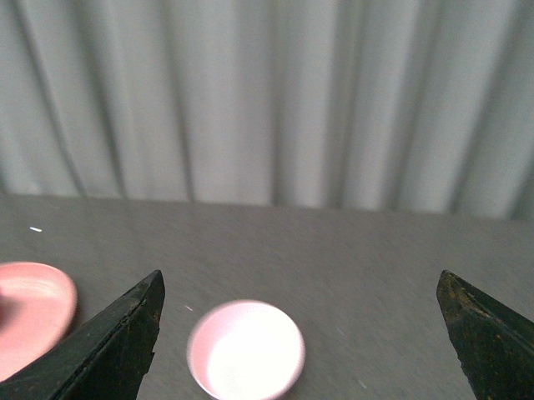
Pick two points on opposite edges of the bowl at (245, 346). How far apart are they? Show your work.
Physical size ≈ 12.8 cm
Opposite edges: (187, 350), (304, 350)
Size in pixels = 304 - 187 = 117 px
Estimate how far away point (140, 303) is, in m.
0.083
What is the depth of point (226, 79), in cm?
55.7
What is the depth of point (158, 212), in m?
0.657
